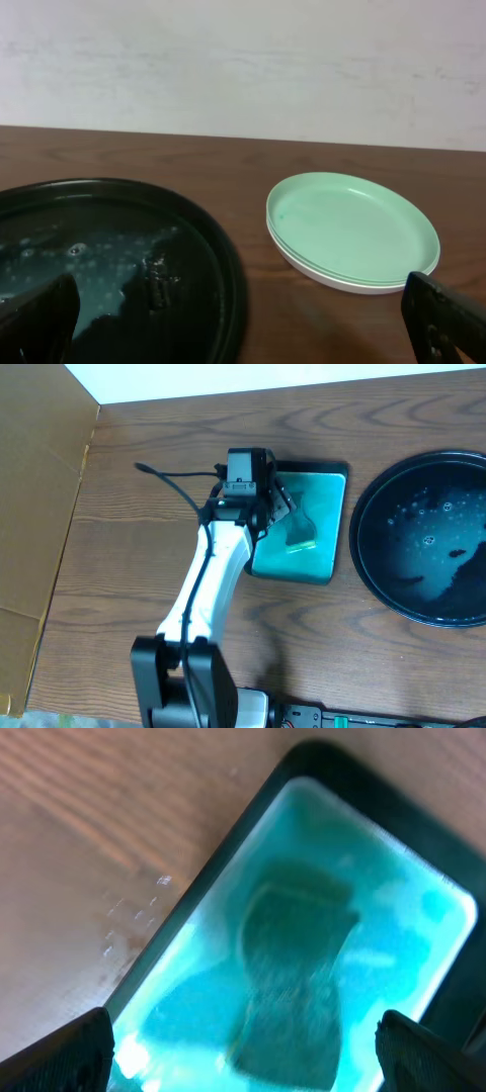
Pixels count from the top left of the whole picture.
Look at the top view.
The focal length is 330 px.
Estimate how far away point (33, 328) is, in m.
0.08
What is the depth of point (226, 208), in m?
0.42
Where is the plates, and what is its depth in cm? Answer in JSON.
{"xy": [350, 227], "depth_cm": 38.2}
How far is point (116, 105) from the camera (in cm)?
59.4
